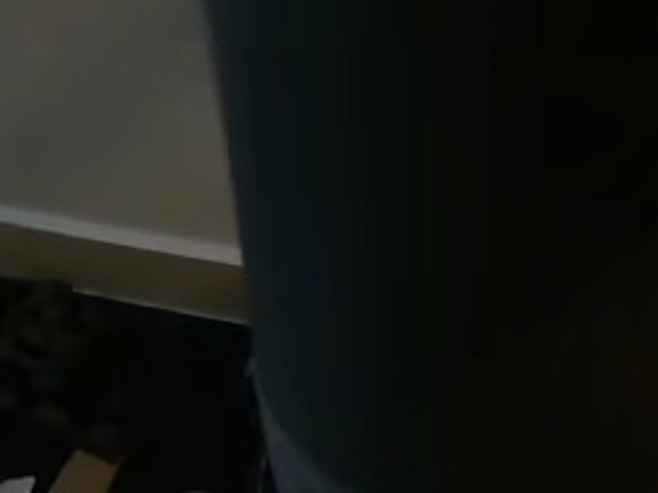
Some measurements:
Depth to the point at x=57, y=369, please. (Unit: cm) 85.2
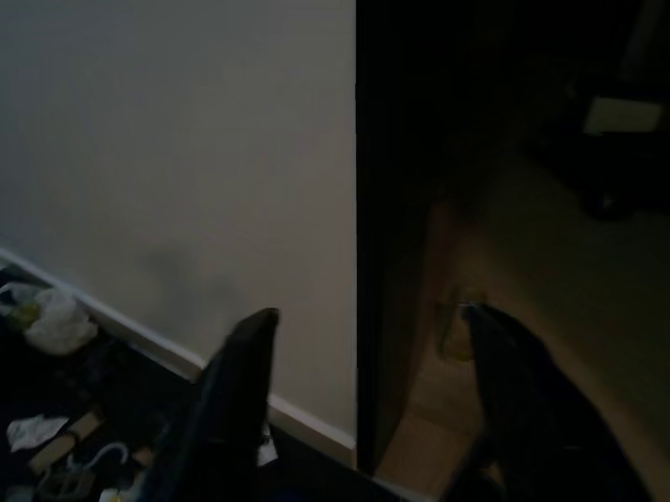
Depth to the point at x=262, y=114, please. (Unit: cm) 37.3
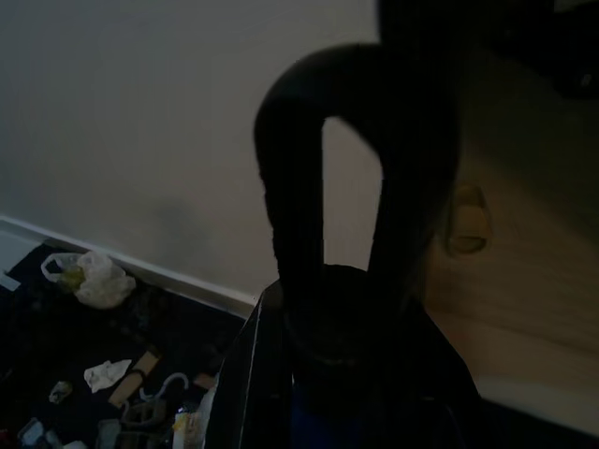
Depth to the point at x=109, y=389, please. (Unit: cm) 83.9
